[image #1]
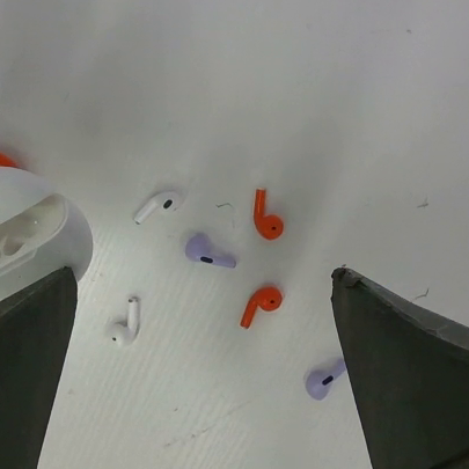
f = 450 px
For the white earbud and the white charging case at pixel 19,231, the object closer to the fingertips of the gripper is the white charging case.
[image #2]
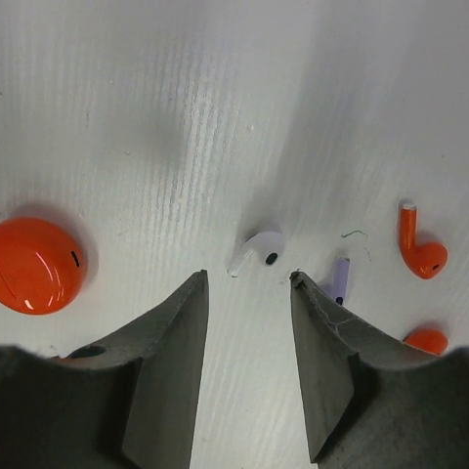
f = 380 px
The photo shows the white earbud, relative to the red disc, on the right.
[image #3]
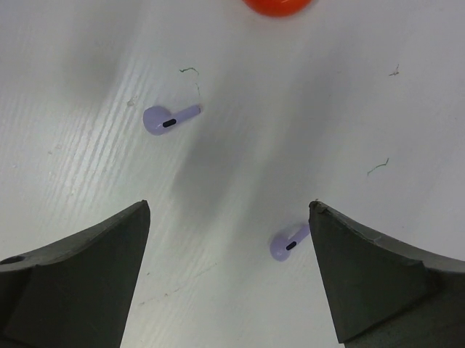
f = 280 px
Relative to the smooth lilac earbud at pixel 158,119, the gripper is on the right.
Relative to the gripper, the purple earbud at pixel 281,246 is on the right.
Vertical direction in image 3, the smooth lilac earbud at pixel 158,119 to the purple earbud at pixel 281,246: down.
